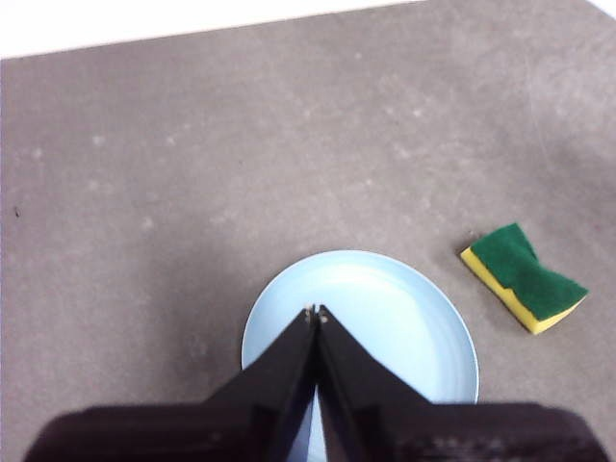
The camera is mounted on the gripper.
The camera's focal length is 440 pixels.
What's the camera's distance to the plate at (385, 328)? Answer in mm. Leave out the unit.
414
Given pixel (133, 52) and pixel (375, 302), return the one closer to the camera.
pixel (375, 302)
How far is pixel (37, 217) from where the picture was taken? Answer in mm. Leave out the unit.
452
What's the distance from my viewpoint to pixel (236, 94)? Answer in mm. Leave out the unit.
614
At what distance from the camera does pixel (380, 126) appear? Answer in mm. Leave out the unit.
608
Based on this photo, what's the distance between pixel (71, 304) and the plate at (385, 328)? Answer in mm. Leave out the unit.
288
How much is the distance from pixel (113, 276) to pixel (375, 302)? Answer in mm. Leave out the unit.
254
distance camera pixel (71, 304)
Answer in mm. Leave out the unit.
398
